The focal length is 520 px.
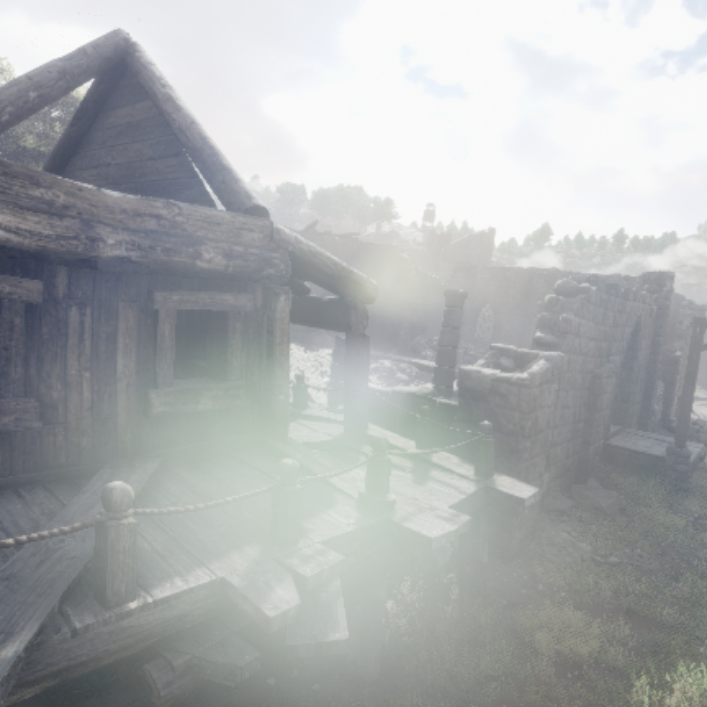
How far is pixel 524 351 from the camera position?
33.2ft

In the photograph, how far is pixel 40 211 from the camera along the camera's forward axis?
501 cm

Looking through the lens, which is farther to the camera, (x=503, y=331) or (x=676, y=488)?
(x=503, y=331)

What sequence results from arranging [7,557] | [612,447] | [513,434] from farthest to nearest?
1. [612,447]
2. [513,434]
3. [7,557]

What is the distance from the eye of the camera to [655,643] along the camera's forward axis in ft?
23.9

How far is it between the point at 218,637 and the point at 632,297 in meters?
14.8

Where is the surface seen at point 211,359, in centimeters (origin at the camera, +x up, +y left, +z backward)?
(-5, 181, -688)

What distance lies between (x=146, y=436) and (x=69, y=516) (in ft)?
5.20

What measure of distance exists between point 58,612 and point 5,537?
1155 mm

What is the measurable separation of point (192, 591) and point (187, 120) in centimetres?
658

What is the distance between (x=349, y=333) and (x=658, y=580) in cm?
687

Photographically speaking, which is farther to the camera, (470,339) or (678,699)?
(470,339)

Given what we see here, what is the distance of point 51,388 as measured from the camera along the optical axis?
5343mm

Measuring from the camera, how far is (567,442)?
12.3 meters

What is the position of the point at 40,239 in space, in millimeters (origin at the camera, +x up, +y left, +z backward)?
(1072, 2902, -4961)

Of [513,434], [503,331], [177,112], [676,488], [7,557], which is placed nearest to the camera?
[7,557]

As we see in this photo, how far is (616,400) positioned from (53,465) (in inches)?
624

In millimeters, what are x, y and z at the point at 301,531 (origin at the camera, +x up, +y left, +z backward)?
(-1690, 481, -5154)

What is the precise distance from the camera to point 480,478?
752cm

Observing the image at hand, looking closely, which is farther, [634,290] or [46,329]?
[634,290]

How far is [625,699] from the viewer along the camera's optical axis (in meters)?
5.95

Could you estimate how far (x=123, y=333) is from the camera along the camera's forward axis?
577 cm

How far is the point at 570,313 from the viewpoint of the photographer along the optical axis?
11.4 metres
